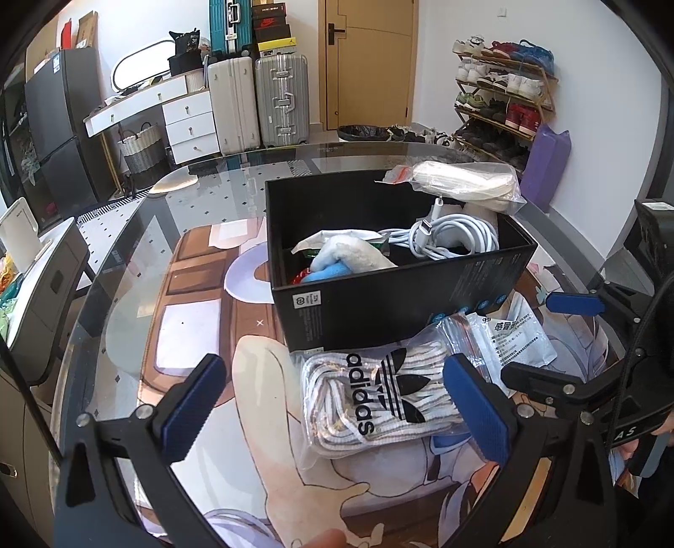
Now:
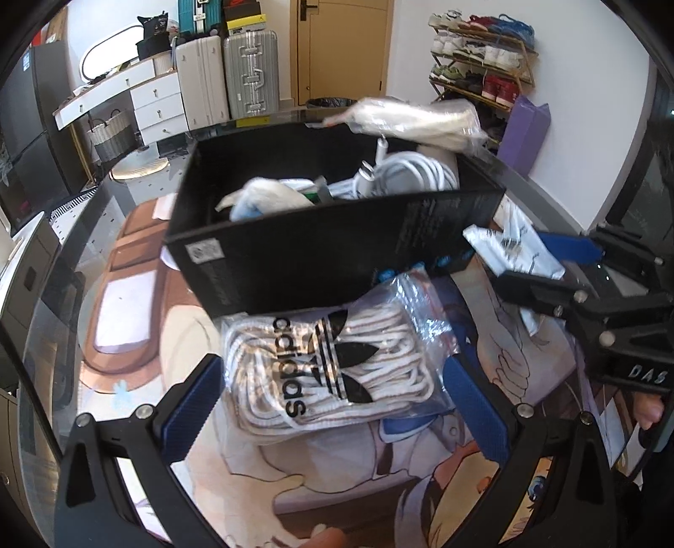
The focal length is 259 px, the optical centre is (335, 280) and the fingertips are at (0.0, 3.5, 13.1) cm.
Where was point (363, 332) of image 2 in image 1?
[418, 366]
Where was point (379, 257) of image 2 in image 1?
[435, 304]
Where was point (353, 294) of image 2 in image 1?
[409, 334]
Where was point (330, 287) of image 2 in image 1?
[393, 328]
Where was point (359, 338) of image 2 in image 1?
[415, 371]
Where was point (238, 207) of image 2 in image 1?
[322, 256]
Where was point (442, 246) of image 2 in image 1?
[484, 294]
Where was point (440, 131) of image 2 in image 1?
[489, 196]
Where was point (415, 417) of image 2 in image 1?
[456, 434]
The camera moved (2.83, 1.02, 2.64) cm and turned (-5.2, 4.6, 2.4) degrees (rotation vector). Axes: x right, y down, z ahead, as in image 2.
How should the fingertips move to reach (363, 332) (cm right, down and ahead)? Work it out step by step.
Match in image 1: (418, 366)
Lens distortion: too large to triangulate
Depth by eye ≈ 11.5 cm
Right of the camera = (x - centre x) · depth / focal length = (363 - 335) · 11.5 / 259 = 1.2 cm
Down from the camera = (y - centre y) · depth / focal length = (332 - 280) · 11.5 / 259 = 2.3 cm
From the fingertips = (right, down, depth) - fingertips = (1.2, 2.3, 11.5) - (0.0, 3.5, 13.1) = (1.2, -1.2, -1.6) cm
Would closing now pinch that exact spot? maybe
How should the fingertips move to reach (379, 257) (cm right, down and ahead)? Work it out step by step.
Match in image 1: (435, 304)
Lens distortion: too large to triangulate
Depth by eye ≈ 13.0 cm
Right of the camera = (x - centre x) · depth / focal length = (379 - 335) · 13.0 / 259 = 2.2 cm
Down from the camera = (y - centre y) · depth / focal length = (257 - 280) · 13.0 / 259 = -1.2 cm
From the fingertips = (right, down, depth) - fingertips = (2.2, -1.2, 13.0) - (0.0, 3.5, 13.1) = (2.2, -4.7, -0.1) cm
Would closing now pinch that exact spot? no
